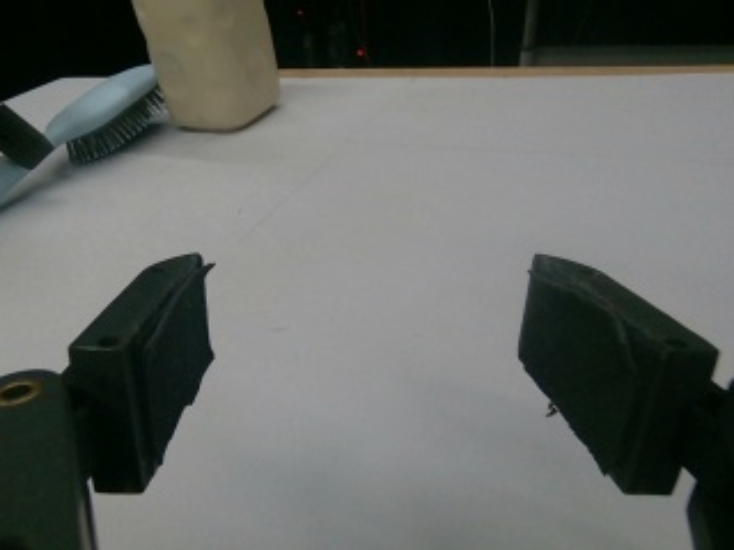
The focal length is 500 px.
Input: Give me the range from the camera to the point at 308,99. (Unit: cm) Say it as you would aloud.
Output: forty-five centimetres
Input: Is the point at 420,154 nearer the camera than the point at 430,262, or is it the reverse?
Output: the point at 430,262
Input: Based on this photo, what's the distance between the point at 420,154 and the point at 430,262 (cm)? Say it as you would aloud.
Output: twelve centimetres
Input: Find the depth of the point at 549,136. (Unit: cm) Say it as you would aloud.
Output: thirty-three centimetres
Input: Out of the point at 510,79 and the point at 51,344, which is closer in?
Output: the point at 51,344
